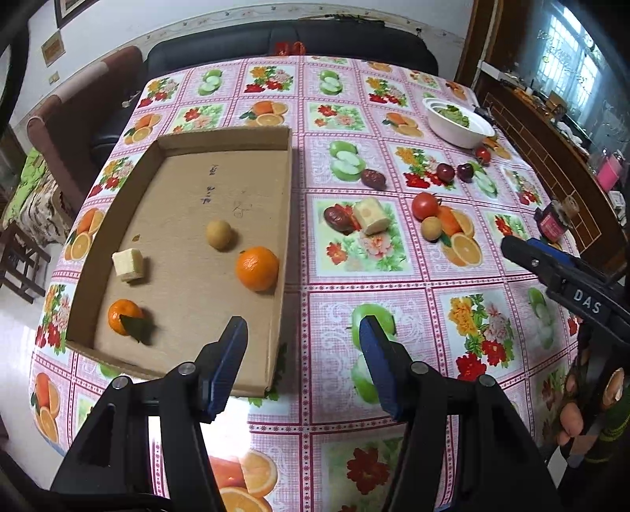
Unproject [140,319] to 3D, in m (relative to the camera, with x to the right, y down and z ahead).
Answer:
(-0.139, 0.052, 0.170)

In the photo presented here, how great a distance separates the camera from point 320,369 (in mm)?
180

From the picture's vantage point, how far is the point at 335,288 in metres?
0.22

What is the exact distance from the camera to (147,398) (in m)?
0.06

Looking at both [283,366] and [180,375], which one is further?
[283,366]

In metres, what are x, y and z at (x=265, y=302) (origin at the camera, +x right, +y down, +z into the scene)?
(-0.031, 0.038, 0.203)

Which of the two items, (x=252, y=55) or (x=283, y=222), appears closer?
(x=283, y=222)

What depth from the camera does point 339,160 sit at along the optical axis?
0.31m

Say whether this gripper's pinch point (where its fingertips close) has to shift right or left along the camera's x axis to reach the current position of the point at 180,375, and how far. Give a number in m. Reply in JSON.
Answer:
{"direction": "left", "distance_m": 0.042}

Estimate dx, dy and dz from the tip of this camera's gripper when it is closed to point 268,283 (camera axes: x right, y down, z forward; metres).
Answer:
(-0.027, -0.015, 0.061)

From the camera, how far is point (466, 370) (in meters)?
0.17

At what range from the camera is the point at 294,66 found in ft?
1.30

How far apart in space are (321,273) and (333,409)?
12.1 centimetres

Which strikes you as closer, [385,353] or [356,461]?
[385,353]

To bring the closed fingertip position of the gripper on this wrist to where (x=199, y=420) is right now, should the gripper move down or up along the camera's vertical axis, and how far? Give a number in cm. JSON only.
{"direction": "down", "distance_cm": 1.8}

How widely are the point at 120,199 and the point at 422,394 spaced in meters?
0.33

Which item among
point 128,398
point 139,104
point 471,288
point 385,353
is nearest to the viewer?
point 128,398

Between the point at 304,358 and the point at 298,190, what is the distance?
0.606 ft

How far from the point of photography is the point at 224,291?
20.6 centimetres

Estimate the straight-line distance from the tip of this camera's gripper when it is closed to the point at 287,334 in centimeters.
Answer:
7.1

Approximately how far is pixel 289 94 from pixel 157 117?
26.4 centimetres

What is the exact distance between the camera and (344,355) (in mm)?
186

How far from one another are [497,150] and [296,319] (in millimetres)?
544

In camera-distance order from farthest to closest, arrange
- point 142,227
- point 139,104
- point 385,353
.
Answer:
point 139,104 → point 142,227 → point 385,353

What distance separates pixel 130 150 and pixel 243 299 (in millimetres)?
365

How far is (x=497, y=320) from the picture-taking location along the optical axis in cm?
19.5

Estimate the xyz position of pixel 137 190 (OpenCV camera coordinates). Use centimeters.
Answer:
(-21.9, -8.9, 25.9)
